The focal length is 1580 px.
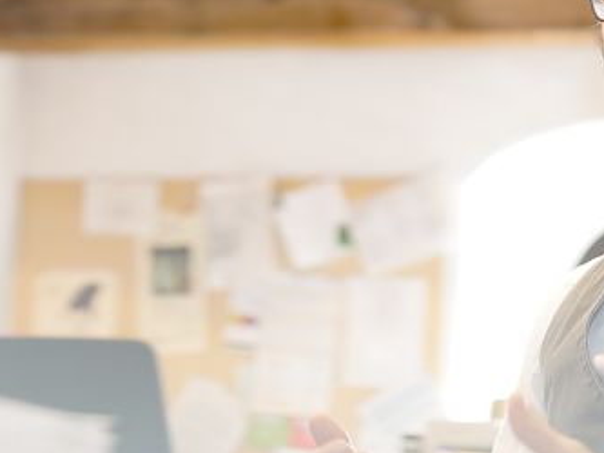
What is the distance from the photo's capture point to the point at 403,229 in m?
4.64

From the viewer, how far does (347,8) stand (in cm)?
449

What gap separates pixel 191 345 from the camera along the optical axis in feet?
15.7

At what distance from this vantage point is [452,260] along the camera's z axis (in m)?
4.57

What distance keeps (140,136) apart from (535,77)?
123cm

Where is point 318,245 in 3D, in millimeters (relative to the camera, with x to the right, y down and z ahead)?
(49, 57, 4690)

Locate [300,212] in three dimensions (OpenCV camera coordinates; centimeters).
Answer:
(0, -4, 473)

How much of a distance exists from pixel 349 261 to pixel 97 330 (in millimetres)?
828

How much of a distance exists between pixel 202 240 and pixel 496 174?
0.92 m

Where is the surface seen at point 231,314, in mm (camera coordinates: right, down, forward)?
(-209, 262, 4732)

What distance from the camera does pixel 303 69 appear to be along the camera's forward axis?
15.8 ft

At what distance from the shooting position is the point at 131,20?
4689 millimetres

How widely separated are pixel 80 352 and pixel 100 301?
477cm

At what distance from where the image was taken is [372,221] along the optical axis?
467cm

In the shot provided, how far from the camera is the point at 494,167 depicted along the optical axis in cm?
459

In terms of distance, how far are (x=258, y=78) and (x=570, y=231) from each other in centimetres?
108

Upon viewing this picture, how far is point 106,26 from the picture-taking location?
4706mm

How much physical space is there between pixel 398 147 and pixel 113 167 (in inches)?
35.5
